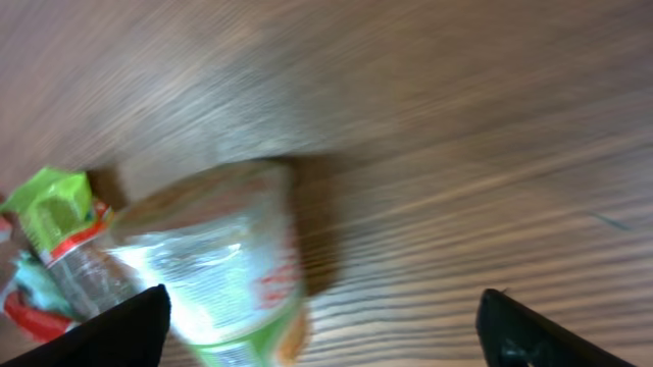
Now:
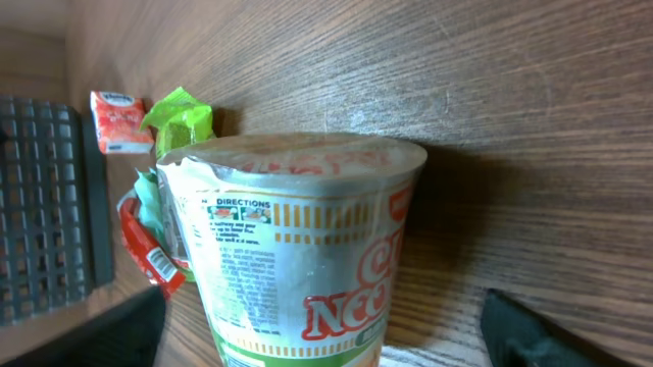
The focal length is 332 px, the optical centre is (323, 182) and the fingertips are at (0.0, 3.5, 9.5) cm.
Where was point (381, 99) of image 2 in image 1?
[236, 129]
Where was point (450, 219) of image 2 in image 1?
[314, 194]
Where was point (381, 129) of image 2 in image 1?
[244, 151]
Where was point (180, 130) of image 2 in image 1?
[55, 206]
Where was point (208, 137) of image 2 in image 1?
[89, 200]
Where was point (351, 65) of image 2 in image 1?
[204, 109]
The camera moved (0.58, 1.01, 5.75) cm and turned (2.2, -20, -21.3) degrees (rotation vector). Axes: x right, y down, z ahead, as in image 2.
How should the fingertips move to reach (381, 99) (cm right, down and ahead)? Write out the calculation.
Same point in image 1: (236, 129)
Lens distortion: small
With the camera's turn undone = (236, 129) rotated by (-2.2, 20, 21.3) degrees = (374, 137)
Parallax in y = 137 − 99 = 38 px
Pixels from centre = 137 − 182 = -45 px
Depth = (focal length × move down − pixels from centre × move ahead) / parallax = (332 × 1.01 − (-45) × 5.75) / 38 = (335.32 − (-258.75)) / 38 = 594.07 / 38 = 15.6 cm
Right of the camera = (x − centre x) × depth / focal length = (381 − 323) × 15.6 / 332 = 2.7 cm
Down from the camera = (y − centre y) × depth / focal length = (99 − 182) × 15.6 / 332 = -3.9 cm
Offset = (right, down, depth) − fingertips = (2.7, -3.9, 15.6) − (0.0, 3.5, 9.5) = (2.7, -7.4, 6.1) cm
Is that point where the fingertips would close? no
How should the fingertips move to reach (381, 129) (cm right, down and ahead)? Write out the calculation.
Same point in image 1: (244, 151)
Lens distortion: small
With the camera's turn undone = (244, 151) rotated by (-2.2, 20, 21.3) degrees = (373, 159)
Parallax in y = 159 − 129 = 30 px
Pixels from centre = 159 − 182 = -23 px
Depth = (focal length × move down − pixels from centre × move ahead) / parallax = (332 × 1.01 − (-23) × 5.75) / 30 = (335.32 − (-132.25)) / 30 = 467.57 / 30 = 15.6 cm
Right of the camera = (x − centre x) × depth / focal length = (381 − 323) × 15.6 / 332 = 2.7 cm
Down from the camera = (y − centre y) × depth / focal length = (129 − 182) × 15.6 / 332 = -2.5 cm
Offset = (right, down, depth) − fingertips = (2.7, -2.5, 15.6) − (0.0, 3.5, 9.5) = (2.7, -6.0, 6.1) cm
Is that point where the fingertips would close? no
